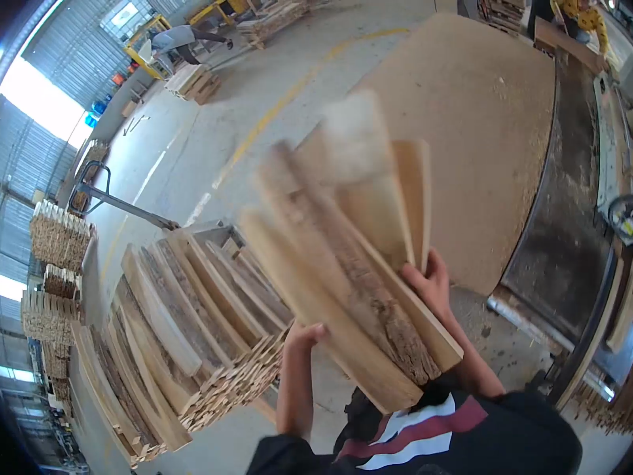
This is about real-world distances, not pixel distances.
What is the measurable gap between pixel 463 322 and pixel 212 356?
131.7 cm

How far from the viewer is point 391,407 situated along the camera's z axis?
316 mm

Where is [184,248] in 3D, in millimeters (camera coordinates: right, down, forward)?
(-435, 38, 718)

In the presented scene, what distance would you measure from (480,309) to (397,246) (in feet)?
4.088

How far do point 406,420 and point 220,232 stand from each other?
1568mm

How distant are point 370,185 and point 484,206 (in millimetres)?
430

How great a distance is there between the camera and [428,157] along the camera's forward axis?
1.237 ft

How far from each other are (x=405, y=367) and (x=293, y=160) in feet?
1.246

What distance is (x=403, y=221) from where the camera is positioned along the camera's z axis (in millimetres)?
381

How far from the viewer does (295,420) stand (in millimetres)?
389

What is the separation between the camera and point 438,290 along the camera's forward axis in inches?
14.19

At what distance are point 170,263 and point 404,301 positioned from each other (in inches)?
25.84

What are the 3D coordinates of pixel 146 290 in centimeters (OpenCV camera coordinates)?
(-48.0, 15.1, 55.1)

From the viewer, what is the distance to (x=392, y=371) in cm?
30.7

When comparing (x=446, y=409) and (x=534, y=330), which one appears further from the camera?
(x=534, y=330)

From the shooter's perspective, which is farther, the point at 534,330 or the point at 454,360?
the point at 534,330

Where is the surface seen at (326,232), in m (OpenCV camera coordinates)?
(0.016, -0.008, 0.372)

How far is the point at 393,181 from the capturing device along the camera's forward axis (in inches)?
15.16

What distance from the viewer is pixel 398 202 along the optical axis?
1.264ft

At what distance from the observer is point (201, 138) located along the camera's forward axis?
2358 mm
